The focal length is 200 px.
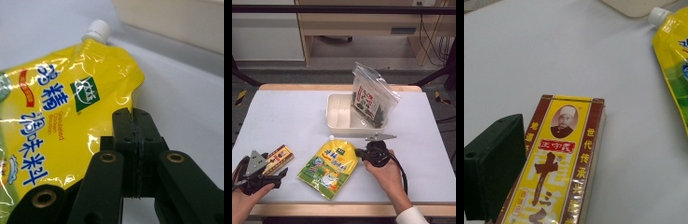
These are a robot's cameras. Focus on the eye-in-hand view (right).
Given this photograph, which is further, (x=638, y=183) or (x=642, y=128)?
(x=642, y=128)

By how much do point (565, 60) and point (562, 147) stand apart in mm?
136

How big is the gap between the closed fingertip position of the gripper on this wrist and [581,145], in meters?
0.044

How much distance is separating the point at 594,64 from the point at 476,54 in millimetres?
174

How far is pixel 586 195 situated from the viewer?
13.6cm

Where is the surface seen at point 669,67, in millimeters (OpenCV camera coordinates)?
(93, -44, 195)

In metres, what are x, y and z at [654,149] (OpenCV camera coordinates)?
(0.065, 0.030, 0.163)

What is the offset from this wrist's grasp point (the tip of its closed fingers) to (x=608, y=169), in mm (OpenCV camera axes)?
(10, 38, 48)

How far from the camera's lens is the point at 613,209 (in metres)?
0.142

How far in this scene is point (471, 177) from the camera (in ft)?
0.210

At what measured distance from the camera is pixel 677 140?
0.539 feet

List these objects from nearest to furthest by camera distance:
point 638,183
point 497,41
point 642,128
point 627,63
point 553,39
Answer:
1. point 638,183
2. point 642,128
3. point 627,63
4. point 553,39
5. point 497,41

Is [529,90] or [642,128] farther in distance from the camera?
[529,90]

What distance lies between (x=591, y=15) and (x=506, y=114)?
0.201 m

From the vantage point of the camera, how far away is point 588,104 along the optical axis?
17.4 centimetres

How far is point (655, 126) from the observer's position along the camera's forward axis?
0.175 metres

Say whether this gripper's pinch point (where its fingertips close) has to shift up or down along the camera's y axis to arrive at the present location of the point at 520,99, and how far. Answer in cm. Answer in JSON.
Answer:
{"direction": "up", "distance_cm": 2.1}

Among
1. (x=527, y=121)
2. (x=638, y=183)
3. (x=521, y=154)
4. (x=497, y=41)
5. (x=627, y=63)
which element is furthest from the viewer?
(x=497, y=41)

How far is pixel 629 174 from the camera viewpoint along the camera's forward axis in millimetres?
155

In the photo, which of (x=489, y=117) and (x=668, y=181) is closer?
(x=668, y=181)

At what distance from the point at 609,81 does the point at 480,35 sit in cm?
23.3

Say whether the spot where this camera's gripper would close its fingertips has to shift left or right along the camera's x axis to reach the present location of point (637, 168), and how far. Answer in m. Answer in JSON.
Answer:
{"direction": "right", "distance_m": 0.032}

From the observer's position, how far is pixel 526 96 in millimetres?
226

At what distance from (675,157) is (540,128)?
110 millimetres

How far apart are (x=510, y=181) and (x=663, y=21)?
0.824 ft

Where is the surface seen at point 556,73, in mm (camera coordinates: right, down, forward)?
(-22, -46, 241)

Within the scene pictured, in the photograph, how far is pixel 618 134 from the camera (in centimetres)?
17.8
